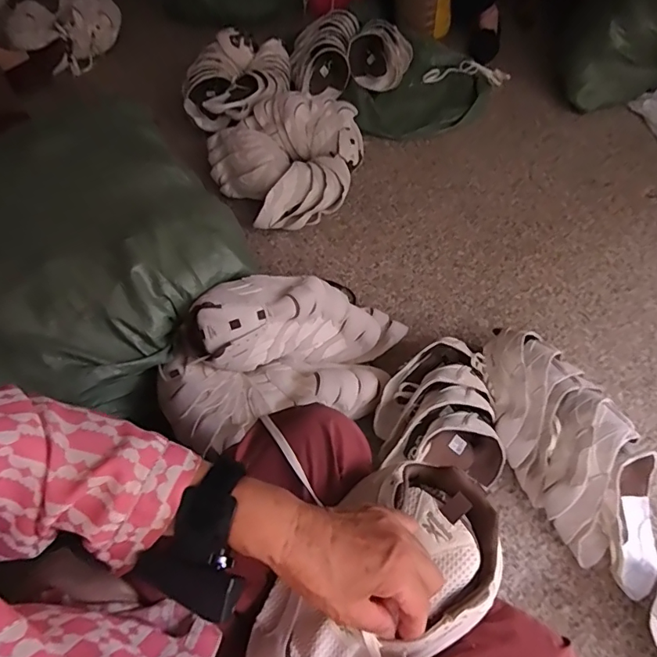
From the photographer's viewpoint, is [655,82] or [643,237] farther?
[655,82]

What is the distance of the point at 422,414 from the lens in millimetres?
808

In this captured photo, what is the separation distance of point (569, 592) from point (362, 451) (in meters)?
0.539

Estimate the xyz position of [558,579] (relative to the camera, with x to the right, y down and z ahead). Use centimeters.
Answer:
(36.7, 40.2, 74.6)

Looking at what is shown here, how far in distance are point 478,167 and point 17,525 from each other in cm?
128.9

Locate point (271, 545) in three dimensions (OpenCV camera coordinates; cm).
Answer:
(-3.7, 14.0, 30.1)

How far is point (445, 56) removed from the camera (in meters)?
1.516

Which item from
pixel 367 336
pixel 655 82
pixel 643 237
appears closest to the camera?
pixel 367 336

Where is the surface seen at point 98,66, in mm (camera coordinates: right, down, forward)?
(-732, -835, 1489)

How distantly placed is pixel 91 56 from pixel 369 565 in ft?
5.630

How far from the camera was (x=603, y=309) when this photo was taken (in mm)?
1034

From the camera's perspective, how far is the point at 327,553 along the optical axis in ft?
1.004

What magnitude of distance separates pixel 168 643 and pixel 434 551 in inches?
7.91

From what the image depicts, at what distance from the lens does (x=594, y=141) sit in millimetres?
1358

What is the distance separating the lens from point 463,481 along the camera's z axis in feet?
1.351

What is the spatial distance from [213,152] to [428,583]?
1131mm

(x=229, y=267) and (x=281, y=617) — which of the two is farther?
(x=229, y=267)

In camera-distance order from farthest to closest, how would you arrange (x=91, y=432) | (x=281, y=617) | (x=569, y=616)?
(x=569, y=616), (x=281, y=617), (x=91, y=432)

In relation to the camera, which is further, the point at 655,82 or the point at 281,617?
the point at 655,82

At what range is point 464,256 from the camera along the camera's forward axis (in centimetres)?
112.8

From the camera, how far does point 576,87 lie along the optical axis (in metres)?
1.367

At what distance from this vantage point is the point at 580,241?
1144mm

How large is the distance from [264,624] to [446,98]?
1462 millimetres
